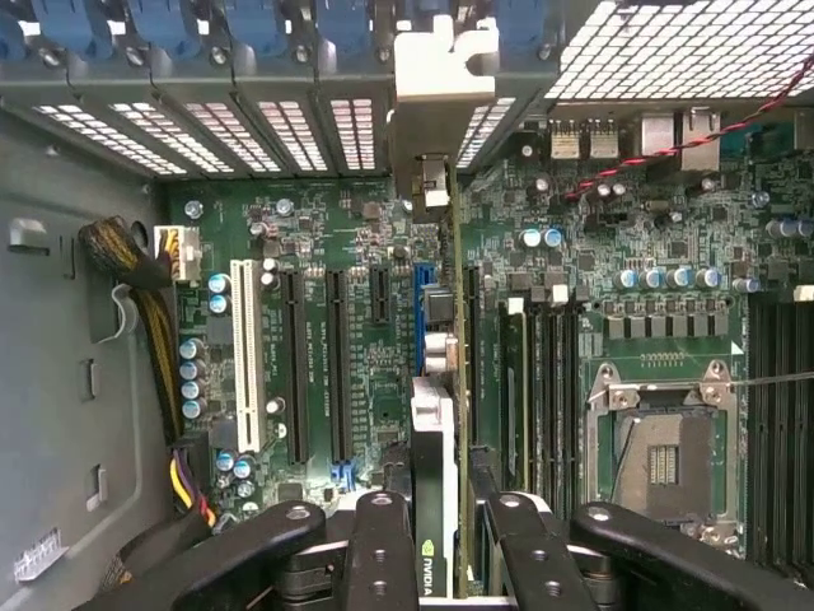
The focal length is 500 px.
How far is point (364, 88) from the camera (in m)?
0.131
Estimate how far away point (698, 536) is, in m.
0.244
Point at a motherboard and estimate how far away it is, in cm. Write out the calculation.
Location: (612, 299)
Endpoints: (182, 339), (751, 350)
Span in pixels = sqrt((751 - 182)^2 + (350 - 339)^2) = 569 px
Real span ≈ 27.6 cm
Depth = focal length * real span / span in pixels = 500 * 27.6 / 569 = 24.3 cm
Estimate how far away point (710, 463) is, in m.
0.245
